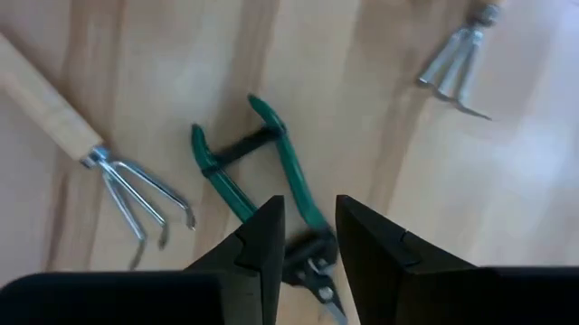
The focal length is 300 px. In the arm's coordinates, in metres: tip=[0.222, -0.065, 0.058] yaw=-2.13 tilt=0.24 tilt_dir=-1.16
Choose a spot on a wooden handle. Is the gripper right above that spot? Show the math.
Wooden handle: at (31, 90)
Going straight down, the gripper lands at: (291, 175)
Gap right in the image ≈ -0.128 m
Gap up in the image ≈ 0.048 m
Image right, in the arm's axes = (cos(yaw), sin(yaw)) = (cos(-2.13), sin(-2.13)) = (-0.531, -0.848)
Image up, in the arm's axes = (-sin(yaw), cos(yaw)) = (0.848, -0.531)
Move = gap right × image right + gap up × image up = -0.128 × (-0.531, -0.848) + 0.048 × (0.848, -0.531) = (0.109, 0.083) m
Goal = tip + move = (0.222, -0.065) + (0.109, 0.083) = (0.331, 0.018) m
Length of the move = √(0.109² + 0.083²) = 0.137 m
Lined up (within 0.02 m)? 0.137 ≥ 0.02, so no
